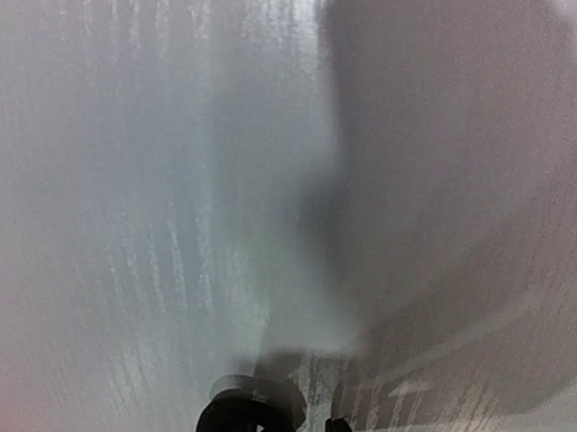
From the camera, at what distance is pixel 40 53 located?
0.220 feet

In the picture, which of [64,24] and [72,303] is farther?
[72,303]

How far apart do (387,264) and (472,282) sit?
17mm

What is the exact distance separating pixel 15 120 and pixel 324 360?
88 mm

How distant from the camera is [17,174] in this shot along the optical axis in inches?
3.24

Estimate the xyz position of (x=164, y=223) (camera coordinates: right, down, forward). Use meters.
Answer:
(-0.024, 0.001, 0.078)

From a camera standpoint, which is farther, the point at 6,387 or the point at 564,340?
the point at 6,387

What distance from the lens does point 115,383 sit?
110mm

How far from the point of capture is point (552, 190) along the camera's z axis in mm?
57

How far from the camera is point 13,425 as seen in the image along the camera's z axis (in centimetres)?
16.7

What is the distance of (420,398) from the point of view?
84 mm

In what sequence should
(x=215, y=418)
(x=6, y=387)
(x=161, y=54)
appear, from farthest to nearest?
(x=6, y=387) > (x=215, y=418) > (x=161, y=54)

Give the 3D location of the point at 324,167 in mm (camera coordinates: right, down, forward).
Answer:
(6, -8, 65)

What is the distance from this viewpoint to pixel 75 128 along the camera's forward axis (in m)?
0.073

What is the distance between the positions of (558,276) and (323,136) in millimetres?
51

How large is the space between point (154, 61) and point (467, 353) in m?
0.083

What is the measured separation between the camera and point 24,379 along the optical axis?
13.1 cm
